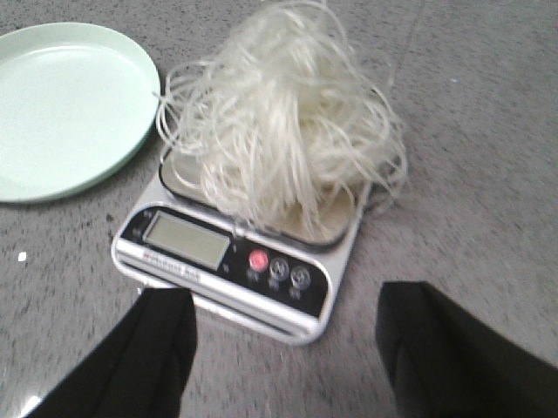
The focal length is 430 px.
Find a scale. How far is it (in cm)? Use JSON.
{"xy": [272, 280], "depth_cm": 27.4}
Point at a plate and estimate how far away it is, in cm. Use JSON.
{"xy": [80, 86], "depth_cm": 37.5}
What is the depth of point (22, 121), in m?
0.354
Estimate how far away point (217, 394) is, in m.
0.260
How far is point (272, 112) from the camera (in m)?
0.234
